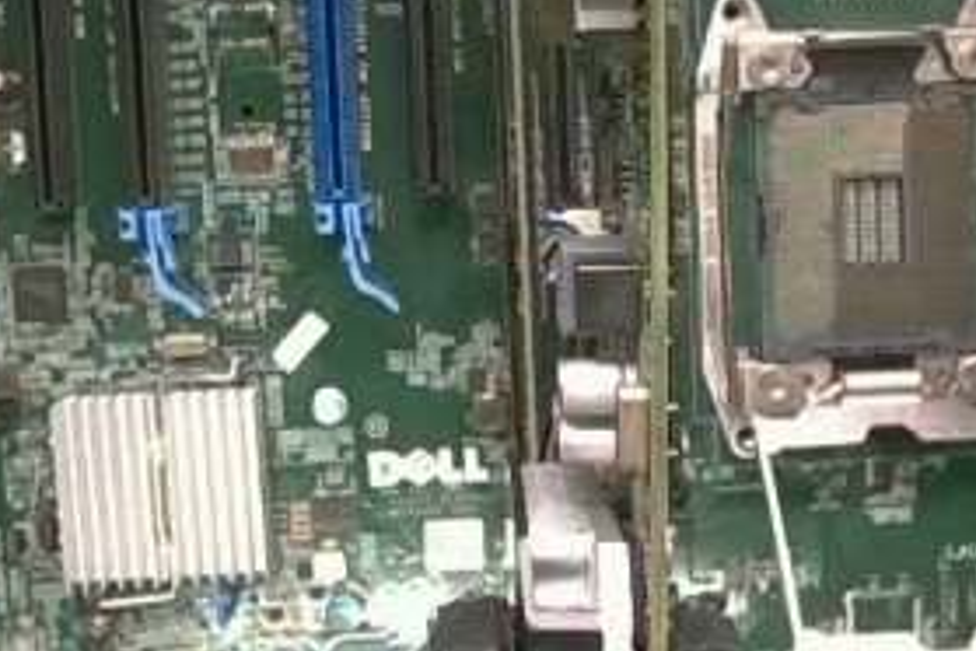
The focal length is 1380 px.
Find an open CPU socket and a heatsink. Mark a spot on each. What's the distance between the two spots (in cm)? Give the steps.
Open CPU socket: pixel (879, 208), depth ≈ 30.3 cm
Heatsink: pixel (162, 488), depth ≈ 29.7 cm
Difference in the image plane ≈ 16.8 cm
Depth difference = 30.3 - 29.7 = 0.6 cm
Total distance = √(difference in the image plane² + depth difference²) = √(16.8² + 0.6²) = 16.8 cm
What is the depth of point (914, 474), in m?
0.309
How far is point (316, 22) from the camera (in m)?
0.291
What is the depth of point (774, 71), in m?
0.295
